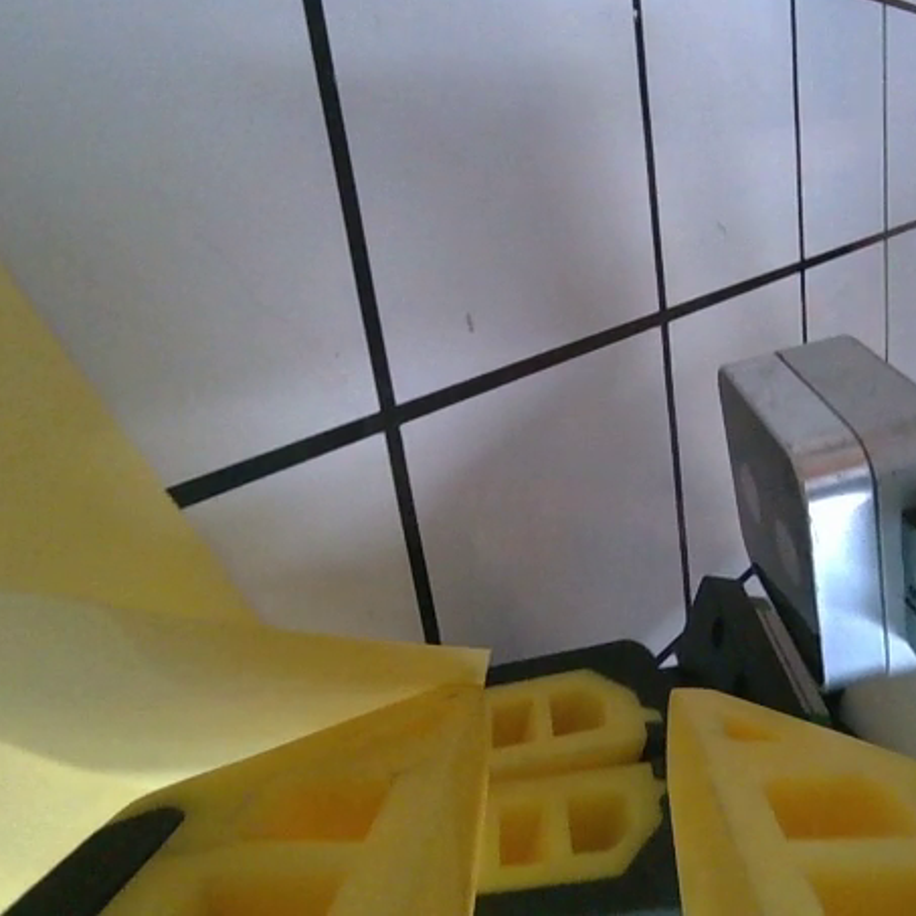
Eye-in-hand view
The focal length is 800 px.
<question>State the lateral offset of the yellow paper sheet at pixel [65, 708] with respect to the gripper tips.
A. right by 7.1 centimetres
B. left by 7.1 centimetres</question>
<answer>B. left by 7.1 centimetres</answer>
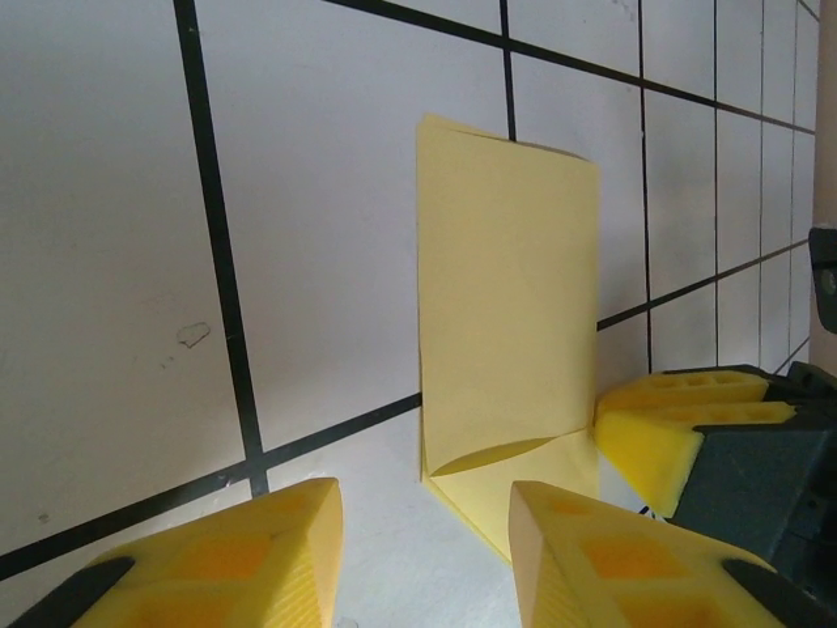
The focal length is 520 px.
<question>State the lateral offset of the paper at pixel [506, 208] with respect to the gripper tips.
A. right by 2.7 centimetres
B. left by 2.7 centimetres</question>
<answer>A. right by 2.7 centimetres</answer>
